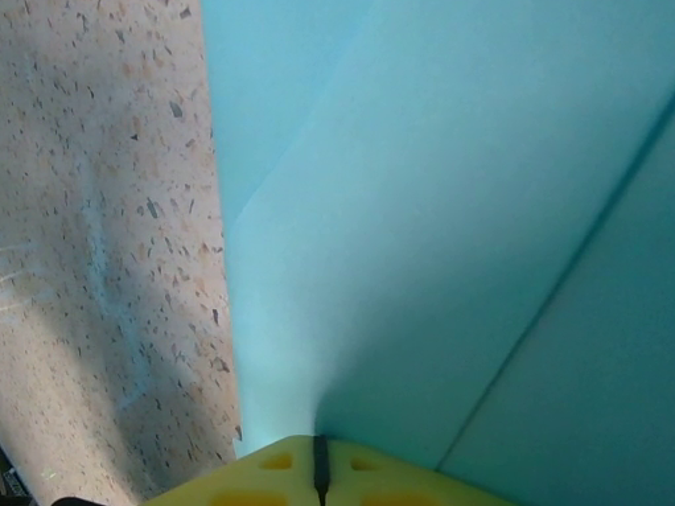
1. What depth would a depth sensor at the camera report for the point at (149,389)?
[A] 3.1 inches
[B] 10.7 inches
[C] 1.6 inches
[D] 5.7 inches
D
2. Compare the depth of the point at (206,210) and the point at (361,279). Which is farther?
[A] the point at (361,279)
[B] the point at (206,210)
B
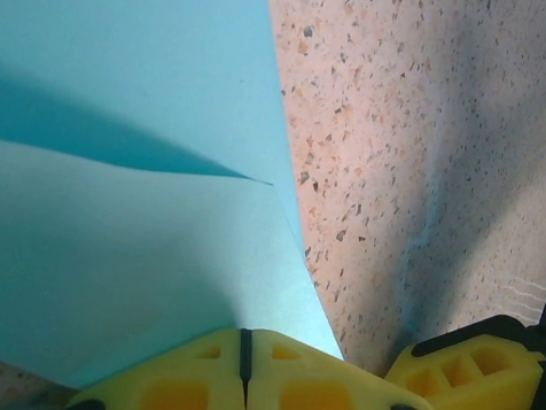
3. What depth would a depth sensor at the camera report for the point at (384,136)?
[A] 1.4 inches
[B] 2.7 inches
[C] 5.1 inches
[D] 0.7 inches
C
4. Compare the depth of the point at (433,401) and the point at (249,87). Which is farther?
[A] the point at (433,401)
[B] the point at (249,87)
A
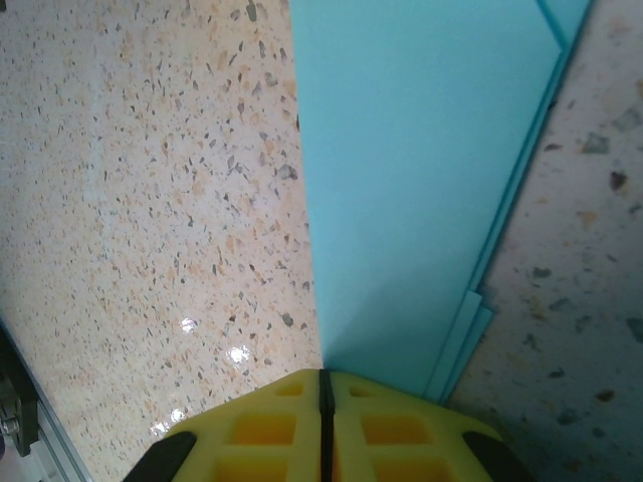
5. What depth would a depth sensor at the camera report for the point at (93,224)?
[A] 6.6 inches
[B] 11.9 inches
A
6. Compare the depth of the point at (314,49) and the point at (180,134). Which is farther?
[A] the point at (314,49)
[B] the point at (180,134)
B
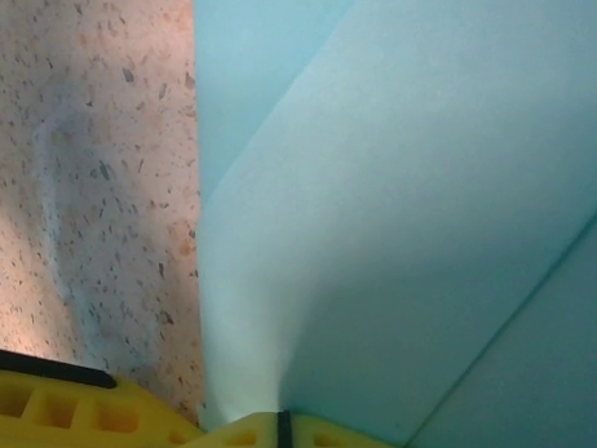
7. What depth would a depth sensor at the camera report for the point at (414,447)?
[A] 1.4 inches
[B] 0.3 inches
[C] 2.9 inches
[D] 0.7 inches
C
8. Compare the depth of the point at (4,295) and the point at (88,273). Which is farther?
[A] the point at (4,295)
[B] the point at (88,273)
A
